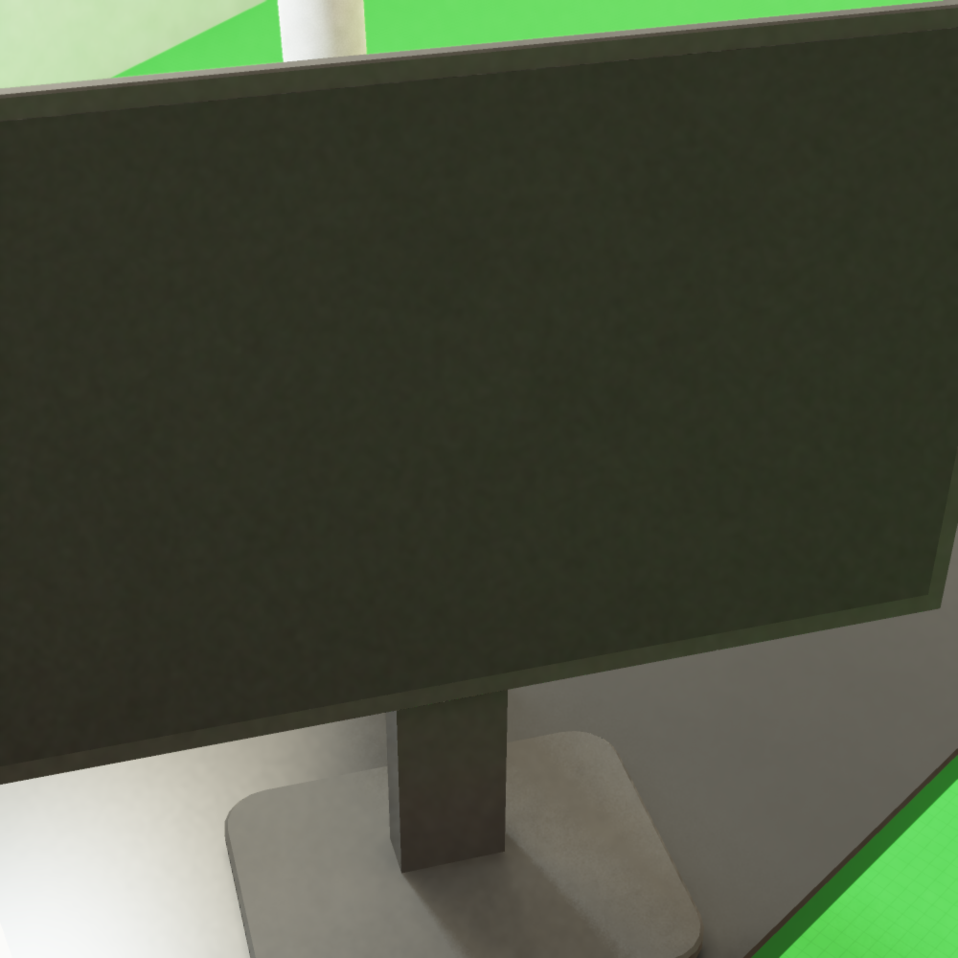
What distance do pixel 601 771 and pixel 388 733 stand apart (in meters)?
0.15

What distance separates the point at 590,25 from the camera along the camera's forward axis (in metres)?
4.74

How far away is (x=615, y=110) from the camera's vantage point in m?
0.63

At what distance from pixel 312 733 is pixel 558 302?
1.218 feet

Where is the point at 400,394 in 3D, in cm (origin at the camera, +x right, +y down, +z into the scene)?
(-3.2, -3.5, 67.3)

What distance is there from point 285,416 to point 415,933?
29.3 centimetres

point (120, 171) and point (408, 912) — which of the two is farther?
point (408, 912)

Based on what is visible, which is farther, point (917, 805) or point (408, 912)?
point (917, 805)

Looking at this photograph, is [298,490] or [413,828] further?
[413,828]

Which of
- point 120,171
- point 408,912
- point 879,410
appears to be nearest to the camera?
point 120,171

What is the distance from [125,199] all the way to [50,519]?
140 millimetres

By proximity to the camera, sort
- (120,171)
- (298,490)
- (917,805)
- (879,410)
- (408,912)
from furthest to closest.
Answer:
1. (917,805)
2. (408,912)
3. (879,410)
4. (298,490)
5. (120,171)

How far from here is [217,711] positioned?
738mm

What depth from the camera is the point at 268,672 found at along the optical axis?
0.73m

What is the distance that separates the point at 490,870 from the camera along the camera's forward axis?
0.84 meters

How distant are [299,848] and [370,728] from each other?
0.350 ft

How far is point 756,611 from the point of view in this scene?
0.80 meters

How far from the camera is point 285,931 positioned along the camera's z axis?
0.81 meters

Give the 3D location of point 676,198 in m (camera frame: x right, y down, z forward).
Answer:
(0.079, -0.112, 0.659)

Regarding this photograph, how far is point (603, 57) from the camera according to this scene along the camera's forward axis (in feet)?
2.02

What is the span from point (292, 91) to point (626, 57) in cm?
12.7

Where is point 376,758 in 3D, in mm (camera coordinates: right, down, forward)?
(-58, 157, 927)

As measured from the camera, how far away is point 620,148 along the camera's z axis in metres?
0.64
